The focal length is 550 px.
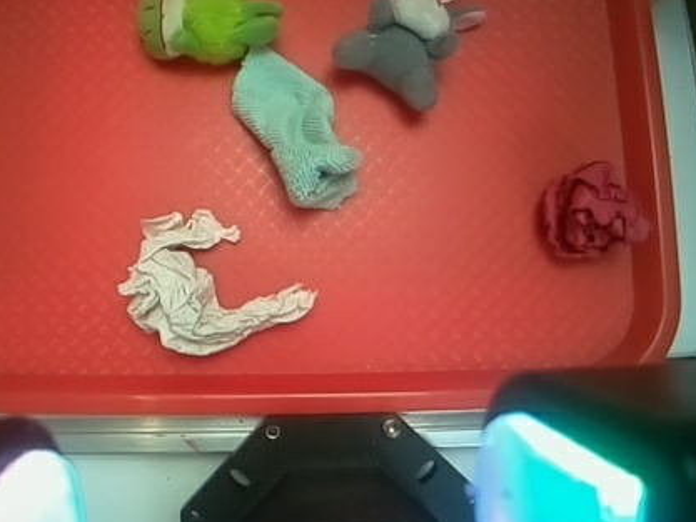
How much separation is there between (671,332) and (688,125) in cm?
13.1

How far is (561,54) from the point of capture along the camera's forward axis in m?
0.325

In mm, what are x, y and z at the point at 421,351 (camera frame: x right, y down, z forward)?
(39, 48, 300)

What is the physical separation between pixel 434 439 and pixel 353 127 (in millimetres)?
172

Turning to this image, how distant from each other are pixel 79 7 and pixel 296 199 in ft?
0.550

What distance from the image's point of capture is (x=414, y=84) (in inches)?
11.36

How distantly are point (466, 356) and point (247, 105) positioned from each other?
0.178 meters

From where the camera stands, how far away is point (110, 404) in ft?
0.860

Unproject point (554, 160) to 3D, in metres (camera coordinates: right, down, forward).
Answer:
(0.116, -0.056, 0.319)

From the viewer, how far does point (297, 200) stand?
276mm

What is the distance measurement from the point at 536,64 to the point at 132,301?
262 mm

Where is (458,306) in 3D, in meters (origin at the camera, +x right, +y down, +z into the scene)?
(0.060, 0.024, 0.305)

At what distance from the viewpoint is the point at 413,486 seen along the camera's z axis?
26.9 cm

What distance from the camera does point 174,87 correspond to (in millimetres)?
293

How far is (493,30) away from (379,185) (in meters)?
0.114

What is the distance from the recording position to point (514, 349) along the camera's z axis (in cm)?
30.7

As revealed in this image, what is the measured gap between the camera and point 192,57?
0.969 feet

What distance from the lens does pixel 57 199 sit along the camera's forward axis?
0.916ft
